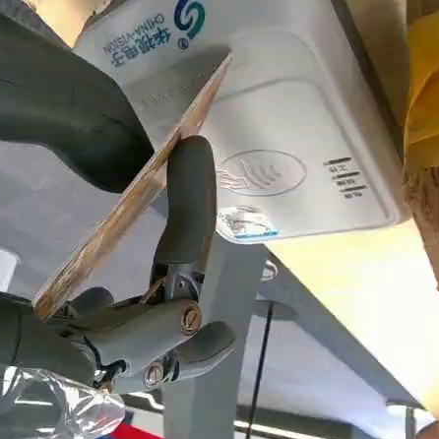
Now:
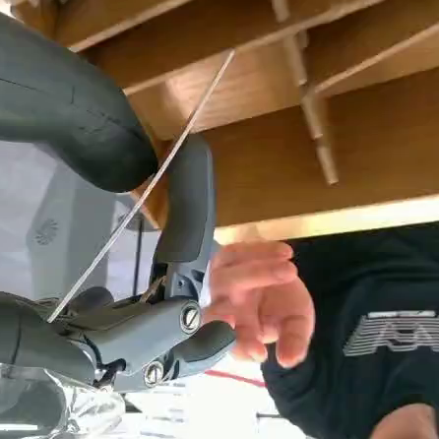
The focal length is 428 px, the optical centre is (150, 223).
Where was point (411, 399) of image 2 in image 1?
out of view
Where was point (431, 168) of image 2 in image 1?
out of view
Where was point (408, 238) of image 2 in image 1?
out of view
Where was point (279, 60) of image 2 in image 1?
out of view
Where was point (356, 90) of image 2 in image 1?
out of view
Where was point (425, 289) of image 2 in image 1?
out of view
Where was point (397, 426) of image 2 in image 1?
out of view
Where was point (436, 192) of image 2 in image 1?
out of view
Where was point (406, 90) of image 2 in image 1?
out of view
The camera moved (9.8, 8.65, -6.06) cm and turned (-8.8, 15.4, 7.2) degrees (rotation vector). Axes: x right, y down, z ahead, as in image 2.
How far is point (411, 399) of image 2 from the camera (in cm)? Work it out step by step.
In image 1: out of view, so can't triangulate
Depth by eye ≈ 75.2 cm
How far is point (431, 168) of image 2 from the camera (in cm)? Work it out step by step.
In image 1: out of view, so can't triangulate
Depth by eye ≈ 17.9 cm
